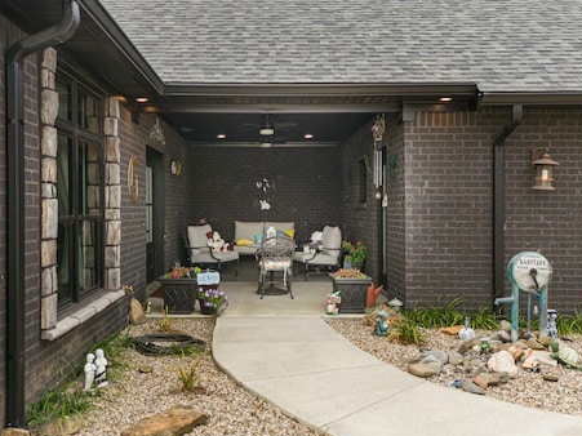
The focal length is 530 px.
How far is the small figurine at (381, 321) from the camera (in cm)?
589.1
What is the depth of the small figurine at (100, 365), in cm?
418.4
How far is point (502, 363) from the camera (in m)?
4.56
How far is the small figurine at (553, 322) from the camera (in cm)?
575.2
